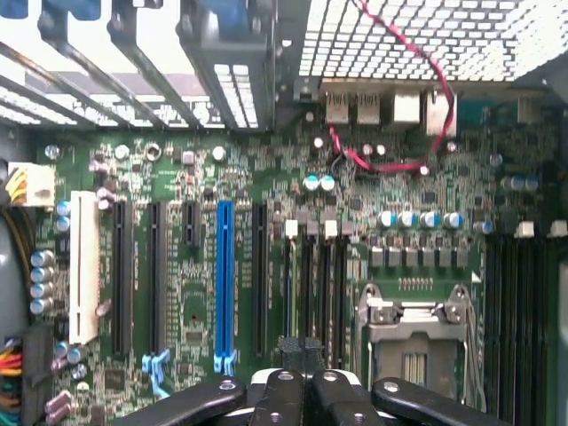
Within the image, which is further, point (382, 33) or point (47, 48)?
point (382, 33)

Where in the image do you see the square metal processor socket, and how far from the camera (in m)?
(414, 342), 0.212 m

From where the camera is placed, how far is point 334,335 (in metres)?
0.21

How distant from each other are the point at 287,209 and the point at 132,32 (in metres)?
0.13

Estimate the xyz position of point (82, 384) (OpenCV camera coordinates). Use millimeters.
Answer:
(-122, 102, 210)

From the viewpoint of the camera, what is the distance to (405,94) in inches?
7.30

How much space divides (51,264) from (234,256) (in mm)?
111

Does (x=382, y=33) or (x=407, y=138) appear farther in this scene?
(x=407, y=138)

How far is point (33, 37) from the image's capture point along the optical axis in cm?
10.7

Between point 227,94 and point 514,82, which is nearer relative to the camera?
point 227,94

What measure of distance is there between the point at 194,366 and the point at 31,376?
8.7 cm

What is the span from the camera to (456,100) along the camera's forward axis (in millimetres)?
197

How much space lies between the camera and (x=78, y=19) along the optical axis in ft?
0.32

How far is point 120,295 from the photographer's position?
203mm

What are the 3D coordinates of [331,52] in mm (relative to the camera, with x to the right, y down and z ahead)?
(21, -72, 152)

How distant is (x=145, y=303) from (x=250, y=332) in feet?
0.22

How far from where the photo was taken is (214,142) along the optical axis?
0.21 meters

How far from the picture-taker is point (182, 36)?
0.338 ft
